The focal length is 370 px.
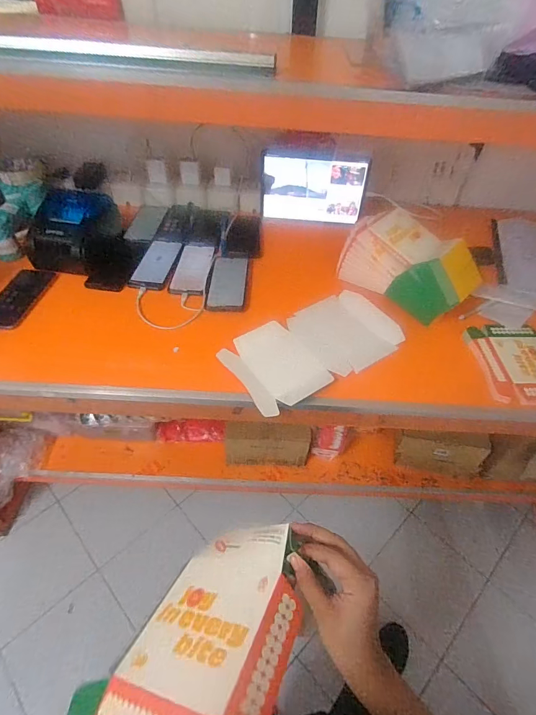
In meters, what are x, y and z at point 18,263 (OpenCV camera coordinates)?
(-0.508, -0.191, 0.793)

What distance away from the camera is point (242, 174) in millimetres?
949

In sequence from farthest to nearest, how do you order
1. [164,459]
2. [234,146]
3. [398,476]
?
[164,459], [398,476], [234,146]

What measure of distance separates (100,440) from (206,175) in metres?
0.889

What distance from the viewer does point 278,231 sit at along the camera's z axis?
88.8cm

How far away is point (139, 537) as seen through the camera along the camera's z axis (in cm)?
127.8

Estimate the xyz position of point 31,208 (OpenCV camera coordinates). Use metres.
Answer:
(-0.486, -0.308, 0.804)

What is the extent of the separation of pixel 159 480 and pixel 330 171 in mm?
1084

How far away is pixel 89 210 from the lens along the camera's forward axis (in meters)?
0.834

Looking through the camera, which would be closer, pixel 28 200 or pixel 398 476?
pixel 28 200

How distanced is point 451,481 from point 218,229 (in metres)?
0.969

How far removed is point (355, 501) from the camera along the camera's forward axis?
1.203m

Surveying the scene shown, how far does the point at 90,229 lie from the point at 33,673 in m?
1.215

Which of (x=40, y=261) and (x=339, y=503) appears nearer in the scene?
(x=40, y=261)

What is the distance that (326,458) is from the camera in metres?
1.201

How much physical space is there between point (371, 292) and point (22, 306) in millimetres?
678

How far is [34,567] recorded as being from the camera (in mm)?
1248

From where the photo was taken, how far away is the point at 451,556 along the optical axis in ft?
3.651

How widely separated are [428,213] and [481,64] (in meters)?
0.487

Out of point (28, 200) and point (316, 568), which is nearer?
point (316, 568)

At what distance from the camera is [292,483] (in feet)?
4.026

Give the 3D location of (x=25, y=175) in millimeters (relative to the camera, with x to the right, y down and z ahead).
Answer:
(-563, -422, 908)

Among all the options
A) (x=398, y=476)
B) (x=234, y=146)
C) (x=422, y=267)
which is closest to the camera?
(x=422, y=267)
